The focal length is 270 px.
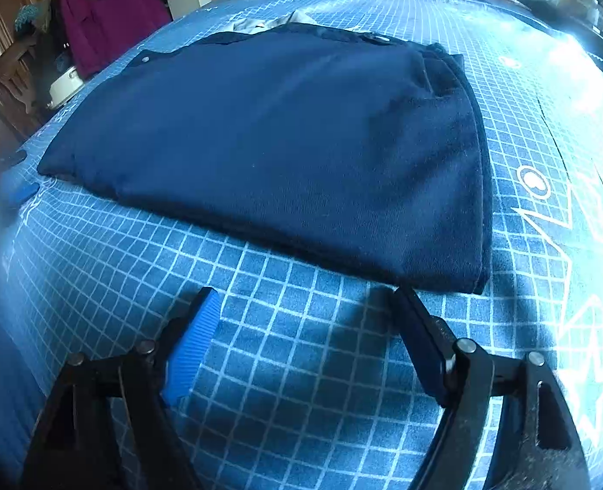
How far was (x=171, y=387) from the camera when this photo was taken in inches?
2.61

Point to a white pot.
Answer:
[64, 84]

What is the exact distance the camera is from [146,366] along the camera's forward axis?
0.219ft

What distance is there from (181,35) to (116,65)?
0.239m

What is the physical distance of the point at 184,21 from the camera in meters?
0.584

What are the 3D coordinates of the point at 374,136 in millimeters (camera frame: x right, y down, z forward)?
(49, -72, 166)

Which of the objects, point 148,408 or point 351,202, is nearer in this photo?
point 148,408

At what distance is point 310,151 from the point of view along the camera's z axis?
0.166m

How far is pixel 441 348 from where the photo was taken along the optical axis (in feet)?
0.226

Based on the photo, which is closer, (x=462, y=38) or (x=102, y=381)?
(x=102, y=381)

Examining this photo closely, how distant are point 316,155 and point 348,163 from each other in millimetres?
21

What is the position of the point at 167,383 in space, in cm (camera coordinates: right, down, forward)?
(-3.9, 4.1, 6.5)

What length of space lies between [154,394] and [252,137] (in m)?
0.166

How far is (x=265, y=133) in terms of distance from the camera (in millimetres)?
177

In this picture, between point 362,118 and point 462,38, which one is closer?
point 362,118

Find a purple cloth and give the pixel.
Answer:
(108,22)

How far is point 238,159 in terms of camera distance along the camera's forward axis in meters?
0.170

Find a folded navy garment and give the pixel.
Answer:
(274, 145)

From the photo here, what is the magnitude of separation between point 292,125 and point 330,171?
5.0 cm

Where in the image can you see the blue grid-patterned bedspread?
[308,361]

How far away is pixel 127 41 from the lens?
2.373 feet
